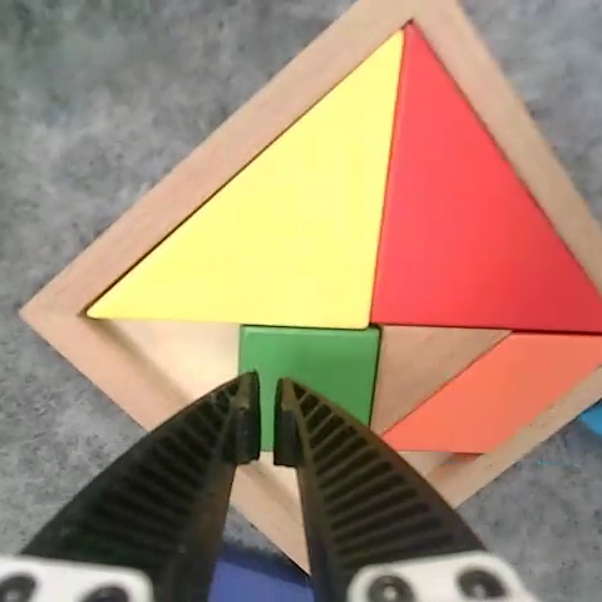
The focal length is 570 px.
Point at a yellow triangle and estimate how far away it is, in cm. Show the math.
Location: (277, 250)
Opposite edges: (242, 171), (369, 311)
Apparent span = √((369 − 242)² + (311 − 171)²) = 189 px
True span ≈ 4.6 cm
Distance from the camera = focal length × true span / apparent span = 570 × 4.6 / 189 = 13.9 cm
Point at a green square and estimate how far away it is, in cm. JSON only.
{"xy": [331, 360], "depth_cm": 14.3}
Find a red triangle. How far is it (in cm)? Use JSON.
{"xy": [473, 256], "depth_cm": 13.9}
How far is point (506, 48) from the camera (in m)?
0.137
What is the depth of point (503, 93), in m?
0.132
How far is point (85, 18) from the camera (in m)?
0.128
